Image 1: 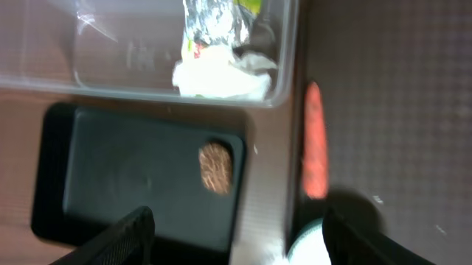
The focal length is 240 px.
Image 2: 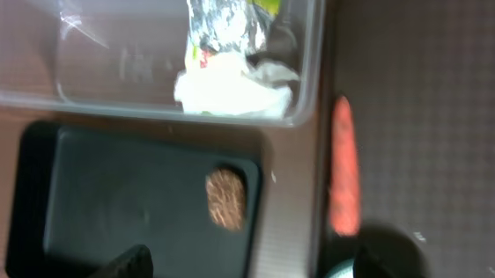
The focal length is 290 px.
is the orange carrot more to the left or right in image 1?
Right.
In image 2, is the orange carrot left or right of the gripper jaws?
Right.
